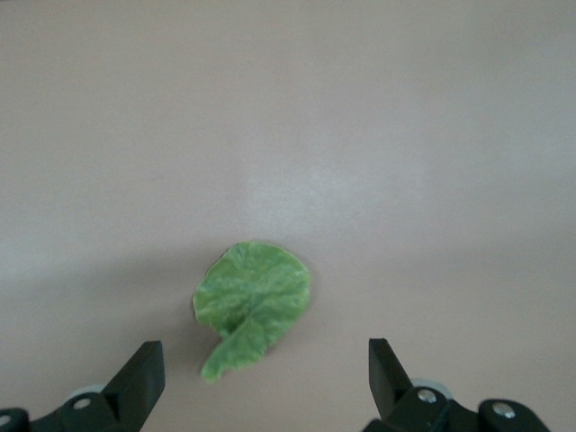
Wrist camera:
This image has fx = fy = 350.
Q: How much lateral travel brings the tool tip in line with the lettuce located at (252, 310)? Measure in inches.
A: 1.0 to the left
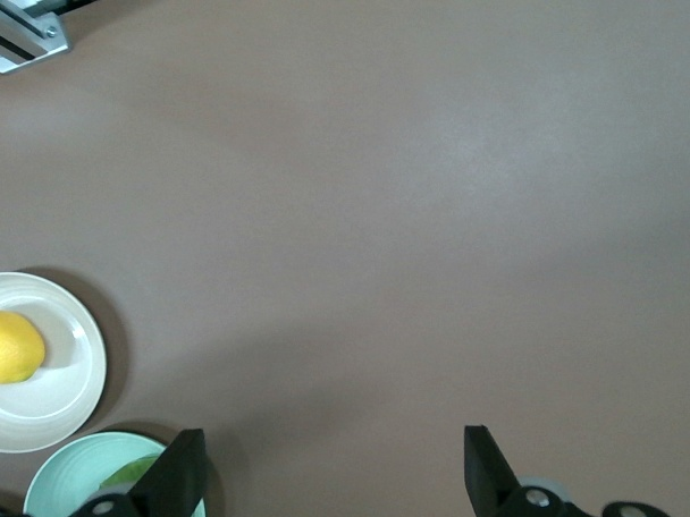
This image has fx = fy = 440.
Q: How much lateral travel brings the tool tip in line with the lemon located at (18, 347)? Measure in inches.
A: 13.3 to the left
